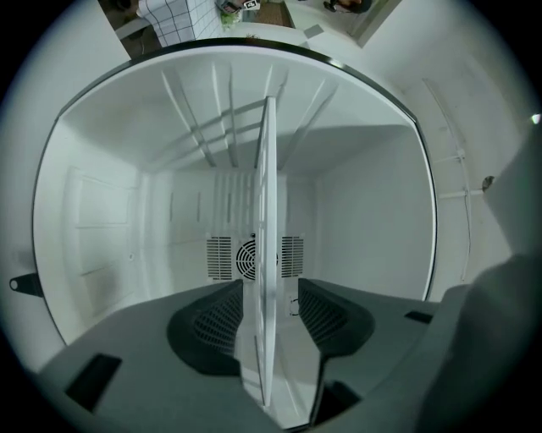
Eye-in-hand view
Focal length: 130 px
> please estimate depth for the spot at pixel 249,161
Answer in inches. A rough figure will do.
8 in
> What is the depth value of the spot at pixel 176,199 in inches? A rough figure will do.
9 in
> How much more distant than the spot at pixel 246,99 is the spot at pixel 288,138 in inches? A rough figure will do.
2 in
